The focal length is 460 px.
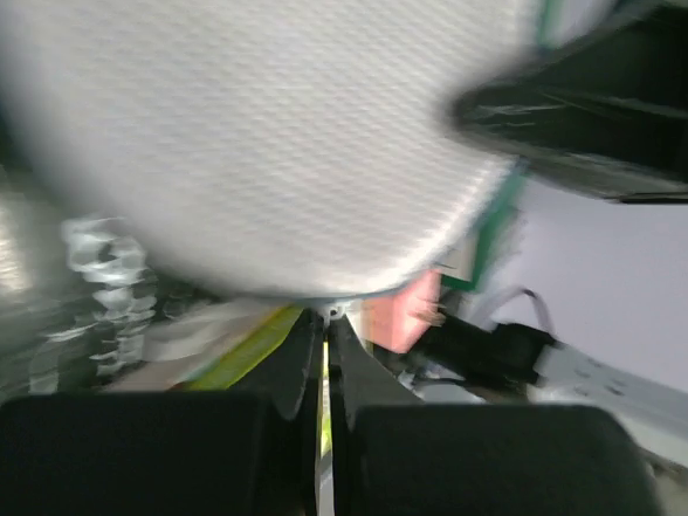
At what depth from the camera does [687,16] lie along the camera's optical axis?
147mm

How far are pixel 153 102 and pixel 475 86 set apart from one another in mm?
99

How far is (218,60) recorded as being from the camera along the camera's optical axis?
0.373 feet

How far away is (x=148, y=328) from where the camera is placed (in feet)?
0.83

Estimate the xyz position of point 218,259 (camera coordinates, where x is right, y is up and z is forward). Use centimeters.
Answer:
(-3.6, 0.0, 12.9)

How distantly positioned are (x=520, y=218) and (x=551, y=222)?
0.05 metres

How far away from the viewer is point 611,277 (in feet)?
2.37

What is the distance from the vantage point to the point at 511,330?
50.1 cm

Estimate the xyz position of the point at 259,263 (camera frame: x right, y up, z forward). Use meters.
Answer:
(-0.025, -0.002, 0.133)

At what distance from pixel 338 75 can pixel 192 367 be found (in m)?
0.19

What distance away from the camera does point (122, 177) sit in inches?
4.49

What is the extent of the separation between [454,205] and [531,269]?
707mm

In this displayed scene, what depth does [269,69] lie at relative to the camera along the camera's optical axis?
4.70 inches

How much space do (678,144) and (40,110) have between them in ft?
0.60

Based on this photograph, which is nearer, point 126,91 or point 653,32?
point 126,91

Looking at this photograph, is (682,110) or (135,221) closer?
(135,221)

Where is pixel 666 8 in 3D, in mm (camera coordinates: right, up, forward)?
(104, 80, 147)

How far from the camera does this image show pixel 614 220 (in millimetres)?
683

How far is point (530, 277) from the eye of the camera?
80.9 centimetres

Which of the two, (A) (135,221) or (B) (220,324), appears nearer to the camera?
(A) (135,221)

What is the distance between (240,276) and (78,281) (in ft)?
0.41

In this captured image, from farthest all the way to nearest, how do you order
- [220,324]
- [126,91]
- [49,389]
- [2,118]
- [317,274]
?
[220,324] > [49,389] > [2,118] > [317,274] > [126,91]

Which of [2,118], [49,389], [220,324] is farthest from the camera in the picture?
[220,324]
